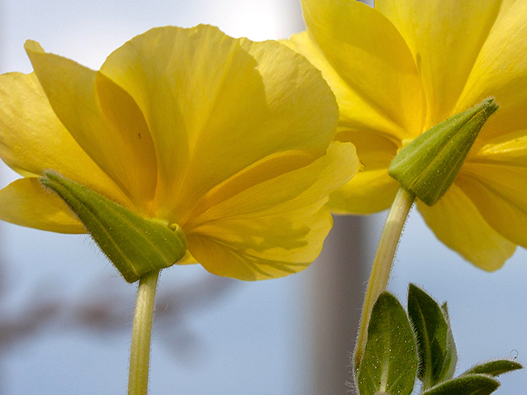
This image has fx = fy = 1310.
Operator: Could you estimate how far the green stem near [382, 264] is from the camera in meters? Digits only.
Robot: 0.209
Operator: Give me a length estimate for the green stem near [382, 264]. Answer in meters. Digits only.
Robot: 0.030
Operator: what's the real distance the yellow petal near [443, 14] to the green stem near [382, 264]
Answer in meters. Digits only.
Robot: 0.044
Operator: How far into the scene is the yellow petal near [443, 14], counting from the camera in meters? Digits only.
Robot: 0.219
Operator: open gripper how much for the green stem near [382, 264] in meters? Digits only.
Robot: 0.003
